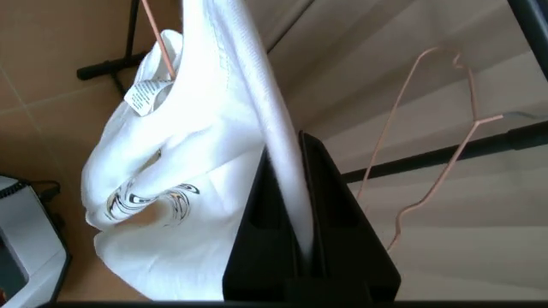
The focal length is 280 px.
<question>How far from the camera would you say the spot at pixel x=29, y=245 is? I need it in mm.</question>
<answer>Around 748 mm.</answer>
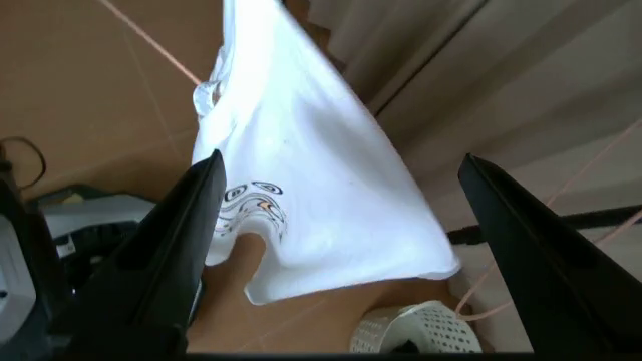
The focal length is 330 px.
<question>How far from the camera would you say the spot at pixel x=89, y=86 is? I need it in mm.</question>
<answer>Around 1141 mm.</answer>
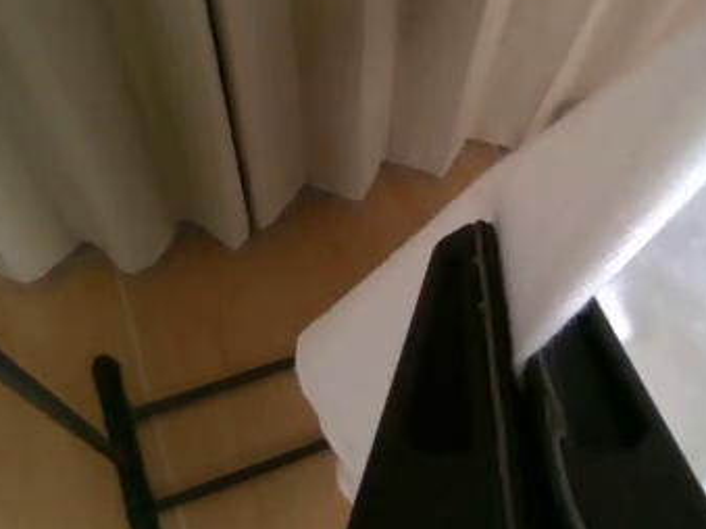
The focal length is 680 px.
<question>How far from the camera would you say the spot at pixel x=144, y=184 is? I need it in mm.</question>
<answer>Around 1168 mm.</answer>
